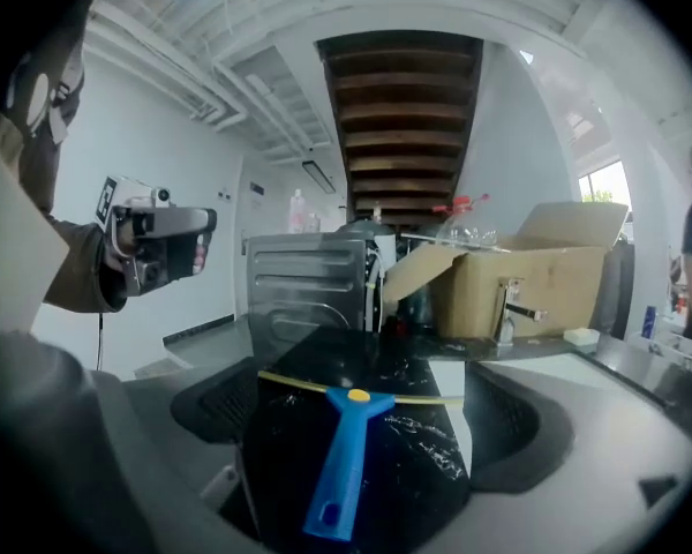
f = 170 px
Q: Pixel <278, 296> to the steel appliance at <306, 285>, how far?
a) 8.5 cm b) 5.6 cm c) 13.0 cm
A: c
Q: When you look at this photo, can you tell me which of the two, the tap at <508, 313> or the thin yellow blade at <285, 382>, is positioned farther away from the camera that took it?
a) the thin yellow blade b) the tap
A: b
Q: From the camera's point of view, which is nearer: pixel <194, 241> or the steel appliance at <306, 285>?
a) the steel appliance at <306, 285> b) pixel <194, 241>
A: b
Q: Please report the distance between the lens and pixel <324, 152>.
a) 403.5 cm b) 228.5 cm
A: b
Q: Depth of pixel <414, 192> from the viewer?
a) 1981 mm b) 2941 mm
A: a
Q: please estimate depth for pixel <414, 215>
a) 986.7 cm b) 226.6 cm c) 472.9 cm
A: b
